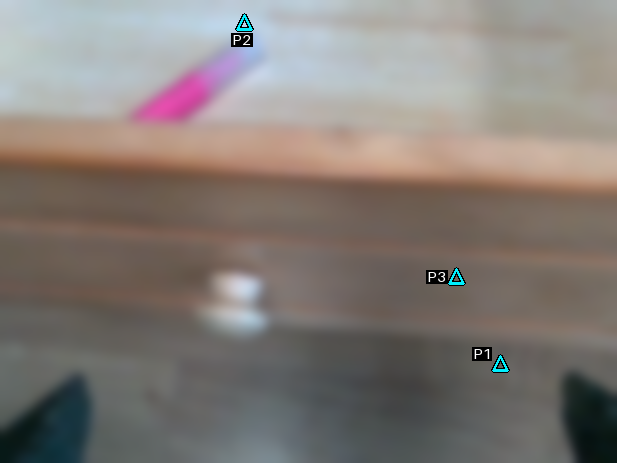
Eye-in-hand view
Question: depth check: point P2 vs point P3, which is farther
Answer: Point P2.

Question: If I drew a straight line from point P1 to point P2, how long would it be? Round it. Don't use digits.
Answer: Thirty-seven centimetres.

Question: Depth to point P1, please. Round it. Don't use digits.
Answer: Fifty-two centimetres.

